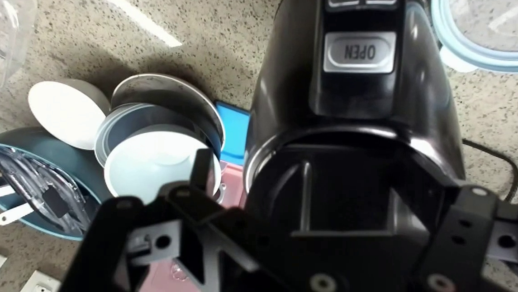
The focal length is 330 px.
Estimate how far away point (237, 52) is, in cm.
42.3
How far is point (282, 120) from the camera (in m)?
0.176
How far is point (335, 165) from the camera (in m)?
0.162
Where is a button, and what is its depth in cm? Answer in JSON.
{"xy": [358, 51], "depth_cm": 14.9}
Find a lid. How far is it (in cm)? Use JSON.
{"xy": [69, 103], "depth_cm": 47.6}
